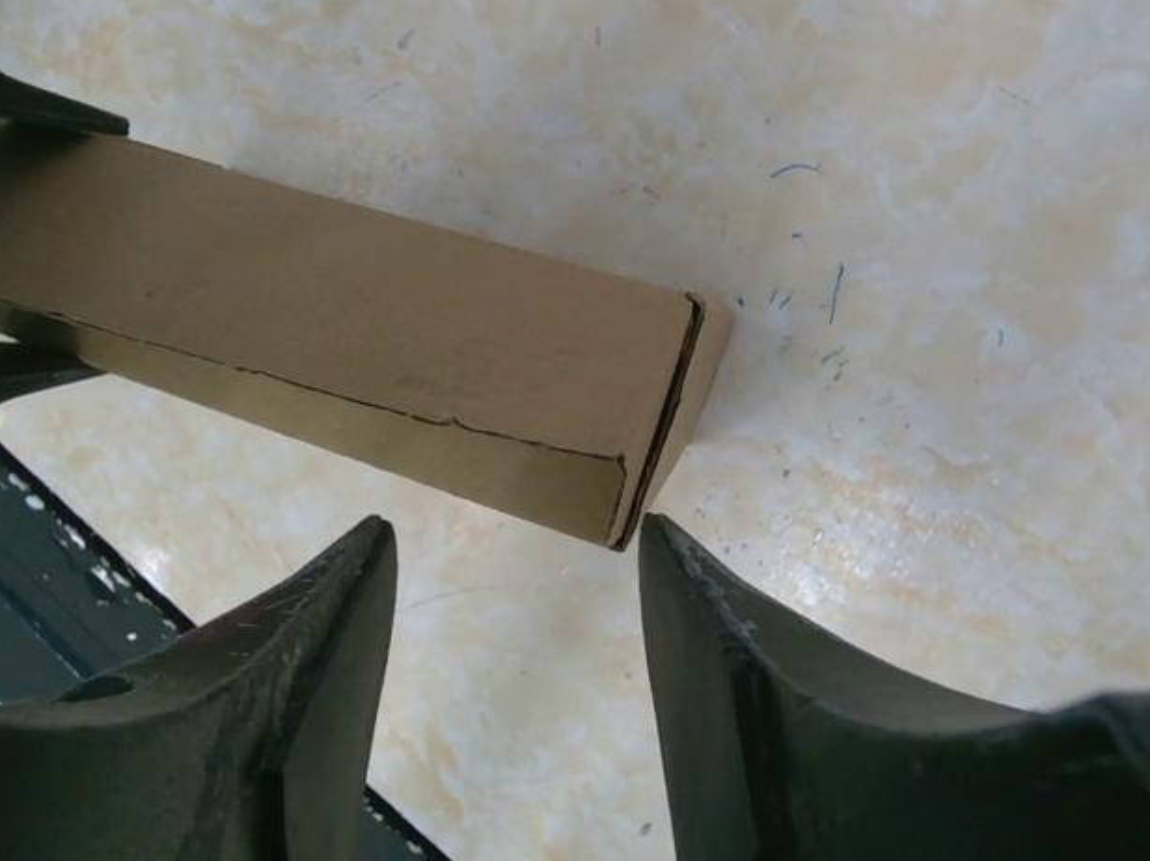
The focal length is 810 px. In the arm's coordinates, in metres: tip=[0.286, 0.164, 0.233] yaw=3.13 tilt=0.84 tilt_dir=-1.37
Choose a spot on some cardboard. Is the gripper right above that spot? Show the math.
Cardboard: pixel (491, 368)
Spot straight below the gripper: (542, 512)
Error right in the picture ~ -0.010 m
Error up in the picture ~ 0.030 m
Picture right, in the arm's axes = (cos(yaw), sin(yaw)) = (cos(3.13), sin(3.13)) = (-1.000, 0.012)
Picture up, in the arm's axes = (-sin(yaw), cos(yaw)) = (-0.012, -1.000)
Move = error right * picture right + error up * picture up = -0.010 * (-1.000, 0.012) + 0.030 * (-0.012, -1.000) = (0.010, -0.030) m
New position = tip + move = (0.286, 0.164) + (0.010, -0.030) = (0.296, 0.134) m
Length of the move = sqrt(0.010**2 + (-0.030)**2) = 0.032 m
Lined up (within 0.02 m)? 0.032 >= 0.02, so no
